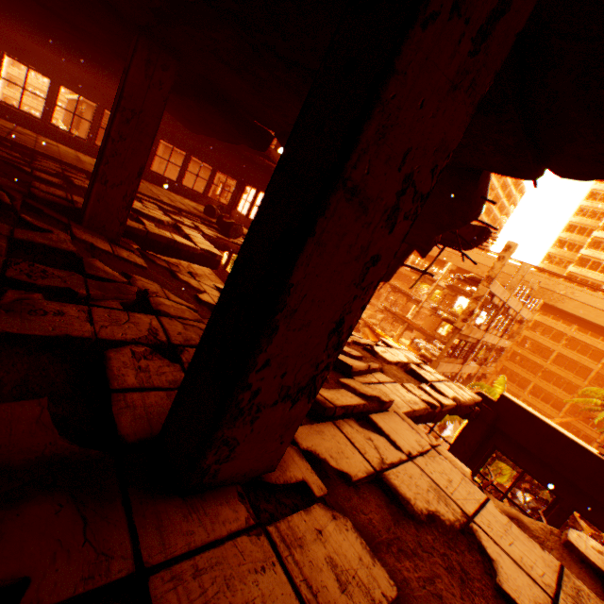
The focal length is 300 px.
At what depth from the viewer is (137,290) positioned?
3227mm

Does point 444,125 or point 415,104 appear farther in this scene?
point 444,125

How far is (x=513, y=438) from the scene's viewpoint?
639cm

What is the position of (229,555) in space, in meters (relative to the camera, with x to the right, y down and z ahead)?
(-0.31, 1.08, 1.29)

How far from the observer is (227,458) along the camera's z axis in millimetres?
1490

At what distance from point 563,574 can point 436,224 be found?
418cm

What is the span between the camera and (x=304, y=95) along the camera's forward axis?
3553 millimetres

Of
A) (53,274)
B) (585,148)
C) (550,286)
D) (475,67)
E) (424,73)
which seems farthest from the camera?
(550,286)

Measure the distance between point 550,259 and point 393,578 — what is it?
6892 centimetres

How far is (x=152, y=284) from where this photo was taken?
4379 millimetres

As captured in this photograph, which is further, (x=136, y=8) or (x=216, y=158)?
(x=216, y=158)

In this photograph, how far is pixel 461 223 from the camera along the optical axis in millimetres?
4344

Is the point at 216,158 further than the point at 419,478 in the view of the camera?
Yes

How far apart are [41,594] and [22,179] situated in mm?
6546

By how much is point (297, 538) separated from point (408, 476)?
128 centimetres

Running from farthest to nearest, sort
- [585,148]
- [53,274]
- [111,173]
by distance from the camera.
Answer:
[111,173] > [53,274] > [585,148]

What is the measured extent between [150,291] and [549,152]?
3936mm

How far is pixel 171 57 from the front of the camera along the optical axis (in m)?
4.52

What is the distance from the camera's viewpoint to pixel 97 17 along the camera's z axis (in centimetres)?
462

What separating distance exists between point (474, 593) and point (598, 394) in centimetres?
3974

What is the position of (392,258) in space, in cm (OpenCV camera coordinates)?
(45, -22, 151)

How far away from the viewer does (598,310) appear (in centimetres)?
3209

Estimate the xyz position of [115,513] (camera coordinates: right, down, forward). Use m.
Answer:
(-0.76, 0.86, 1.23)
